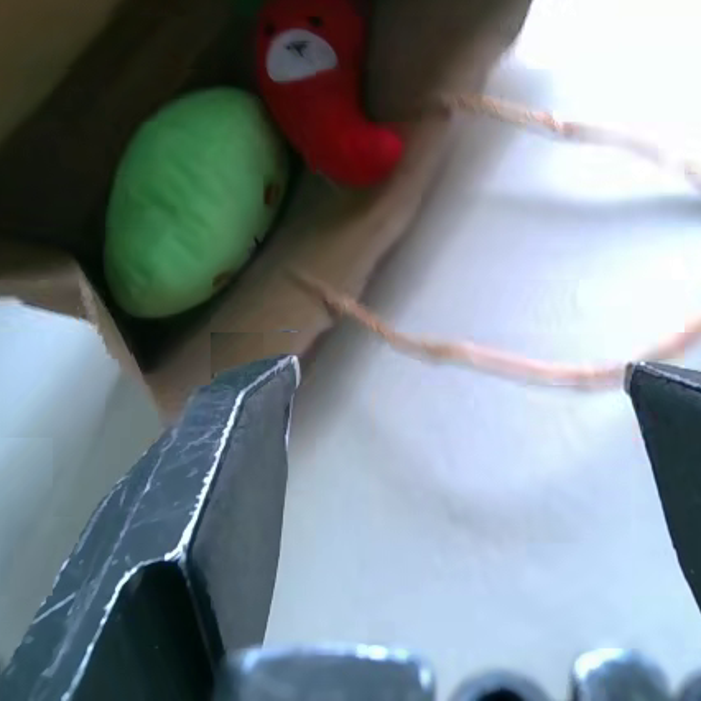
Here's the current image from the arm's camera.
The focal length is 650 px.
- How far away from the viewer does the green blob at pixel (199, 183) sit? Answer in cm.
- 21.1 centimeters
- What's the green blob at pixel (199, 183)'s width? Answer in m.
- 0.052 meters
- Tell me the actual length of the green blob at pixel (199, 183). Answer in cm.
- 8.5 centimeters
